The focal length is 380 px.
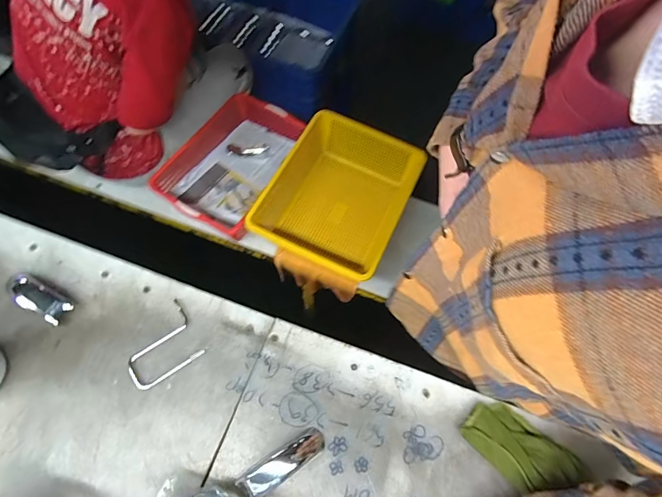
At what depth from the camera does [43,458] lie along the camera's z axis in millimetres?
459

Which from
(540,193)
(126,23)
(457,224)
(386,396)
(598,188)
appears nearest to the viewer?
(598,188)

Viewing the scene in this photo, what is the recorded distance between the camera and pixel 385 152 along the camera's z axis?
995 millimetres

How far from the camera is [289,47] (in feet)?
4.554

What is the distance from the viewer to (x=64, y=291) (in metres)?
0.538

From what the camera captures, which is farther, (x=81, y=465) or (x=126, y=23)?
(x=126, y=23)

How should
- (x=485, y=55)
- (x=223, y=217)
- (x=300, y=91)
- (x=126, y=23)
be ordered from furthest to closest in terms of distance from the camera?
(x=300, y=91) → (x=223, y=217) → (x=126, y=23) → (x=485, y=55)

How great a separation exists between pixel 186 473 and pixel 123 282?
27.0 centimetres

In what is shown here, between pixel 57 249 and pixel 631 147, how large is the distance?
2.201ft

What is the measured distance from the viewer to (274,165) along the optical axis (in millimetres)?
1071

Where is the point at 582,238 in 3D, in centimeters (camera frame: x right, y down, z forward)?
(13.3, -0.5, 19.4)

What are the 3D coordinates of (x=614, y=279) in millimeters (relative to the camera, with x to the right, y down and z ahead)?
(133, 14, 172)

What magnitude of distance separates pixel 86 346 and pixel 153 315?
0.291 ft

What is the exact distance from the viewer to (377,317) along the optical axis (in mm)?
1609

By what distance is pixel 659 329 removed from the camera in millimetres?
151

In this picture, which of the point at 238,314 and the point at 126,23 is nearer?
the point at 238,314

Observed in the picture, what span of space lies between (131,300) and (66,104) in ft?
1.705

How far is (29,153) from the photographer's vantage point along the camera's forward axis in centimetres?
84.5

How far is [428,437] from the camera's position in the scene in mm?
477

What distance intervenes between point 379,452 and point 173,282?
0.360 metres

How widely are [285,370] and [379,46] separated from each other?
1.727 m

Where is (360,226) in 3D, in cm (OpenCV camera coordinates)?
(8.0, -5.9, 100.0)

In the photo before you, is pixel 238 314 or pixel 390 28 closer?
pixel 238 314
